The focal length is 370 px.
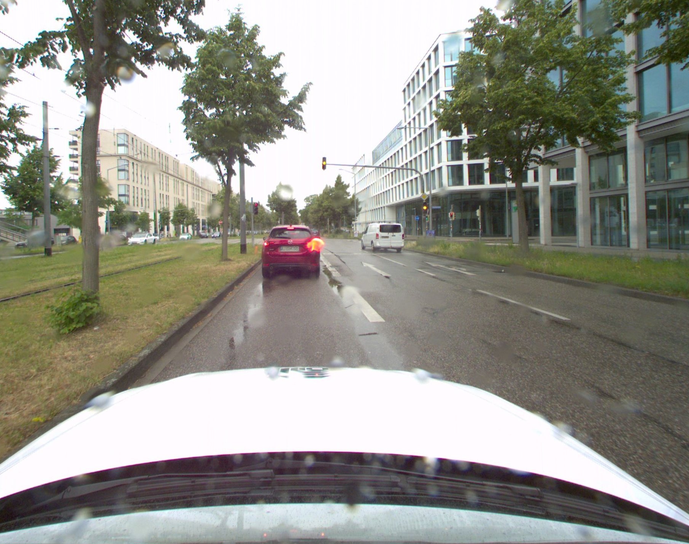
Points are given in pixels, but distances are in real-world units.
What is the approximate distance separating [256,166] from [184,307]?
38.3ft

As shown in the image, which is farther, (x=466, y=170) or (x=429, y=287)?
(x=466, y=170)

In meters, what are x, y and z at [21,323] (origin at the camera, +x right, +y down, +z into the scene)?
(-5.12, 0.82, 5.30)

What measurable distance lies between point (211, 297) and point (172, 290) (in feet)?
5.04

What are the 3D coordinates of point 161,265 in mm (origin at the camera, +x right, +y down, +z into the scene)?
(-7474, -228, 14090)

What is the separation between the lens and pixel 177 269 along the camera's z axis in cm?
1255

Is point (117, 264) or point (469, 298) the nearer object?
point (469, 298)

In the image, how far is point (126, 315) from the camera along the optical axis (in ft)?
18.4

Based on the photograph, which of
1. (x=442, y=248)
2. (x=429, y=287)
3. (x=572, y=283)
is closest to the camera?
(x=429, y=287)

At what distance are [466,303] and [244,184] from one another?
48.9ft

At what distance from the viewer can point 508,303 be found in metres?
7.93

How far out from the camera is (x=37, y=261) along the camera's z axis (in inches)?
652

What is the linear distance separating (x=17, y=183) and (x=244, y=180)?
2797 centimetres

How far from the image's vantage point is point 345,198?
231 ft

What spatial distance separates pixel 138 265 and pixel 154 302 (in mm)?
8776

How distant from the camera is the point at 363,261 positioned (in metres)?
17.1

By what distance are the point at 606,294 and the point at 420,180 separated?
55649 millimetres

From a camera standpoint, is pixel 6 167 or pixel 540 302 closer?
pixel 540 302

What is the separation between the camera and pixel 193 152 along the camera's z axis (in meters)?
16.1

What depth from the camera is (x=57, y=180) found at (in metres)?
32.5

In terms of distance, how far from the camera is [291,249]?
10983 millimetres

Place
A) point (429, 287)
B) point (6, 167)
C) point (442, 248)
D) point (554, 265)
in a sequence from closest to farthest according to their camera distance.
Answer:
1. point (429, 287)
2. point (554, 265)
3. point (6, 167)
4. point (442, 248)

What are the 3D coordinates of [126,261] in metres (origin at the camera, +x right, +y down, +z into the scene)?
(-10.24, -0.43, 16.03)
